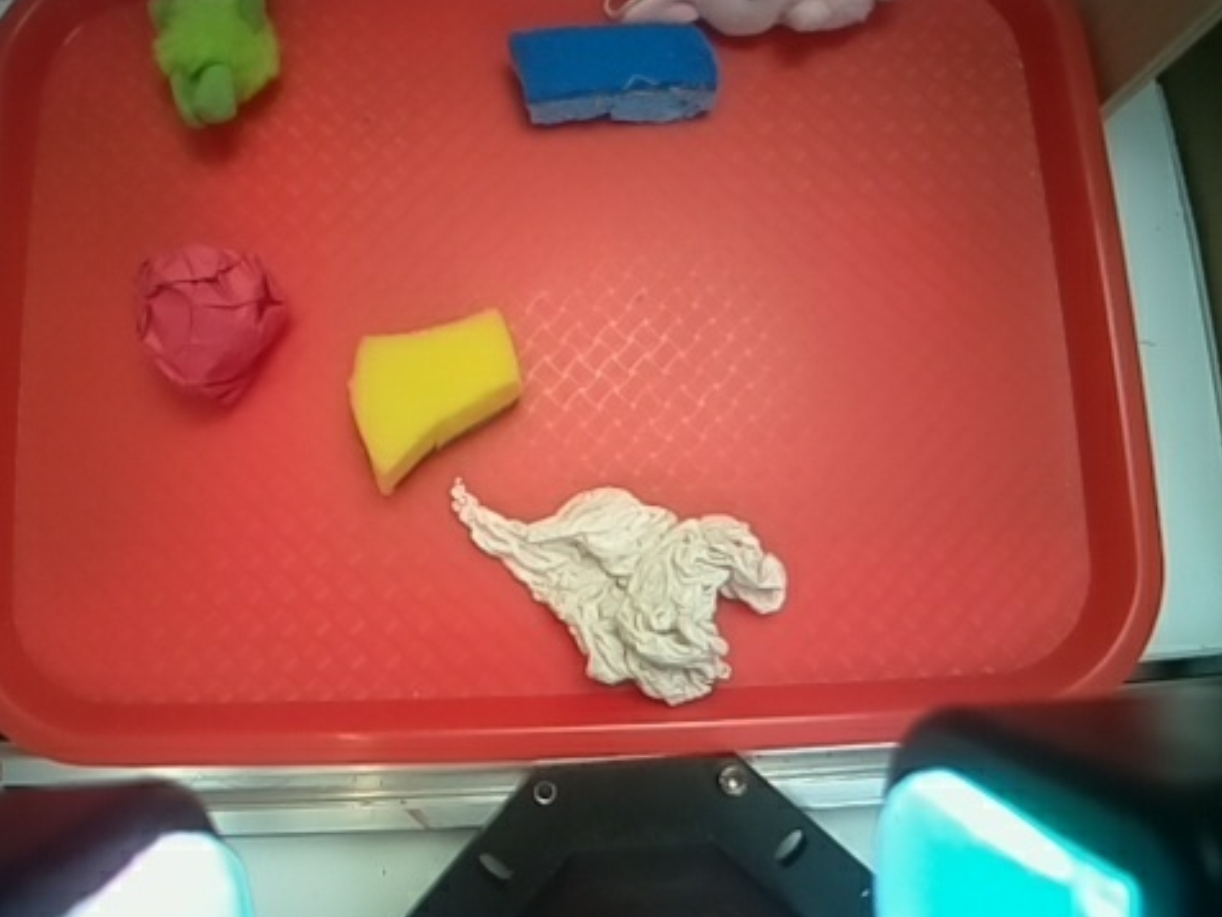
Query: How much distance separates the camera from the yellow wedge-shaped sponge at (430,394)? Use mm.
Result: Depth: 263 millimetres.
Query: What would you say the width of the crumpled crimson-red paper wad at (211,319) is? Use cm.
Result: Around 4.7 centimetres, I'd say.
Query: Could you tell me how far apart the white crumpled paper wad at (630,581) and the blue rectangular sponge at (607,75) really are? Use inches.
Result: About 6.9 inches apart.
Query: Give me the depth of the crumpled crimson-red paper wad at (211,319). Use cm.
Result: The camera is 25.8 centimetres from the crumpled crimson-red paper wad at (211,319).
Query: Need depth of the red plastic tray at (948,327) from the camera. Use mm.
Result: Roughly 298 millimetres from the viewpoint.
